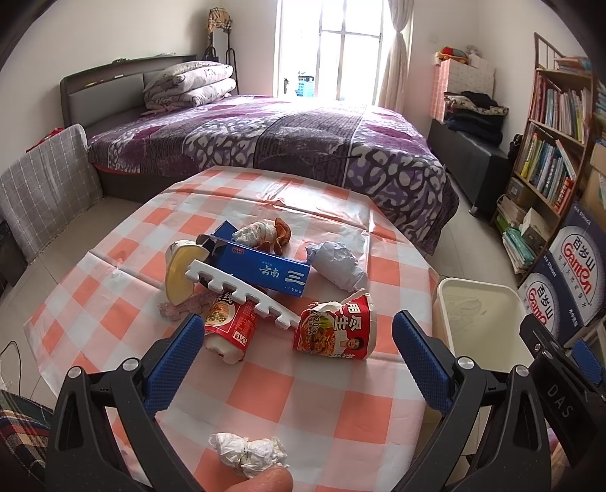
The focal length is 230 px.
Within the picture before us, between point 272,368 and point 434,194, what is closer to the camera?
point 272,368

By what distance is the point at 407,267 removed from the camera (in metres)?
0.353

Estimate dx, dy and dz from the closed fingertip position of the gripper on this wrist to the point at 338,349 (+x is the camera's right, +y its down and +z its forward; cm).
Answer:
(4.1, 6.8, 9.5)

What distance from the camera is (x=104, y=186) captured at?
0.984 m

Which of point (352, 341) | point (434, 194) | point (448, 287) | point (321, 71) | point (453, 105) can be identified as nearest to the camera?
point (352, 341)

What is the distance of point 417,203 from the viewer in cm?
51.4

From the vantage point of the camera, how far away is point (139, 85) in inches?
47.01

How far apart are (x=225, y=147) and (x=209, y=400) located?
25.85 inches

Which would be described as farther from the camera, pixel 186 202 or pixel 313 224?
pixel 186 202

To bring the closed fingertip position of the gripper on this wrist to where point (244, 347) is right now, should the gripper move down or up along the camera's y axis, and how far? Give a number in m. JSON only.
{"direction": "down", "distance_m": 0.063}

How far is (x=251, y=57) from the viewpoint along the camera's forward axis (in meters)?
1.964

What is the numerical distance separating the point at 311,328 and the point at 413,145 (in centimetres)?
67.8

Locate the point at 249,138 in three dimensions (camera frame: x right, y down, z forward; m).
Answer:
(-0.142, -0.327, 0.613)

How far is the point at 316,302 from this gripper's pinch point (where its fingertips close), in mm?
174

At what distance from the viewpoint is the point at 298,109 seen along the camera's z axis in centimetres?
101.8

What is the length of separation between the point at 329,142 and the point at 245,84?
8.036 feet

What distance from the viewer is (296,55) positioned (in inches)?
77.74

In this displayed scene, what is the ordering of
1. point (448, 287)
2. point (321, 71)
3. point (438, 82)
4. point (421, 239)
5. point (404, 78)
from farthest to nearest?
point (321, 71) → point (404, 78) → point (438, 82) → point (421, 239) → point (448, 287)

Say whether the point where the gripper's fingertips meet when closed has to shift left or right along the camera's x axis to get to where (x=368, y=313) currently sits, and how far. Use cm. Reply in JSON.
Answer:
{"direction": "right", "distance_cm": 7.3}

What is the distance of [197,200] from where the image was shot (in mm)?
462

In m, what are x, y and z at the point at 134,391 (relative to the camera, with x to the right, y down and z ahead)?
(-0.050, 0.043, 0.048)

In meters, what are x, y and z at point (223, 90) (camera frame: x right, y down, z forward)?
(-0.630, -1.342, 1.546)

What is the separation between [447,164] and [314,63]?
181.1 centimetres

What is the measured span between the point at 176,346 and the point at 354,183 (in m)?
0.567

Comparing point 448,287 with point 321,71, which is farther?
point 321,71

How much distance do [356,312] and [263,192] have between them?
34.9cm

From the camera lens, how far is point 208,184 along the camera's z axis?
1.684ft
